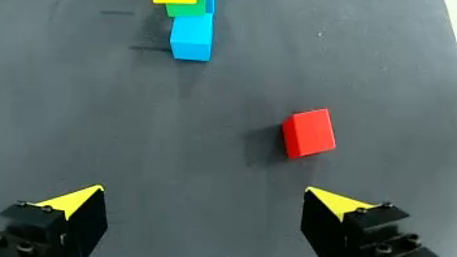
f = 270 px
In the frame, the blue cube at (192, 34) relative to the small red cube at (308, 130) is on the left.
The way the blue cube at (192, 34) must go, vertically in the frame, to land at the small red cube at (308, 130) is down.
